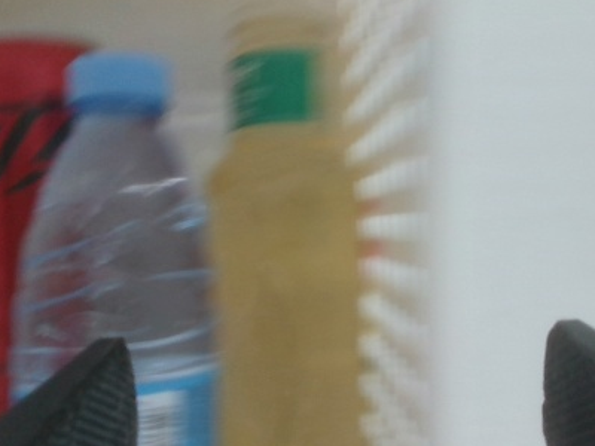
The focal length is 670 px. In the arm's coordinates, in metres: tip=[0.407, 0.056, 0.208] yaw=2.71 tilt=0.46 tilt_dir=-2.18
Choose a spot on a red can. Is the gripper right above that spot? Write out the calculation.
Red can: pixel (3, 113)
Going straight down, the gripper lands at: (301, 317)
Gap right in the picture ≈ -0.105 m
Gap up in the picture ≈ 0.078 m
Picture right, in the arm's axes = (cos(yaw), sin(yaw)) = (cos(2.71), sin(2.71)) = (-0.908, 0.418)
Picture up, in the arm's axes = (-sin(yaw), cos(yaw)) = (-0.418, -0.908)
Move = gap right · picture right + gap up · picture up = -0.105 · (-0.908, 0.418) + 0.078 · (-0.418, -0.908) = (0.063, -0.115) m
Goal = tip + move = (0.407, 0.056) + (0.063, -0.115) = (0.470, -0.059) m
Length of the move = √(0.063² + (-0.115)²) = 0.131 m
Lined up (within 0.02 m)? 0.131 ≥ 0.02, so no
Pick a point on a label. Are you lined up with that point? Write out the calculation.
Label: pixel (176, 402)
Going straight down, the gripper lands at: (301, 317)
Gap right in the picture ≈ -0.040 m
Gap up in the picture ≈ -0.017 m
Picture right, in the arm's axes = (cos(yaw), sin(yaw)) = (cos(2.71), sin(2.71)) = (-0.908, 0.418)
Picture up, in the arm's axes = (-sin(yaw), cos(yaw)) = (-0.418, -0.908)
Move = gap right · picture right + gap up · picture up = -0.040 · (-0.908, 0.418) + (-0.017) · (-0.418, -0.908) = (0.043, -0.001) m
Goal = tip + move = (0.407, 0.056) + (0.043, -0.001) = (0.450, 0.055) m
Length of the move = √(0.043² + (-0.001)²) = 0.043 m
Lined up (within 0.02 m)? 0.043 ≥ 0.02, so no
